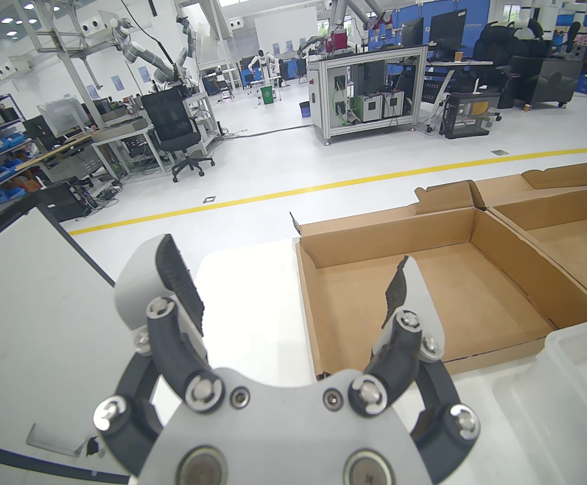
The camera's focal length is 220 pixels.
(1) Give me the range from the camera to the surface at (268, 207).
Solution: Somewhere near 2.0 m.
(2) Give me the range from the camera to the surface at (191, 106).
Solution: Somewhere near 3.1 m.
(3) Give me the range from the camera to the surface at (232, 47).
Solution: Somewhere near 5.3 m.
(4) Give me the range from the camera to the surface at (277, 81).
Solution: Somewhere near 5.8 m.
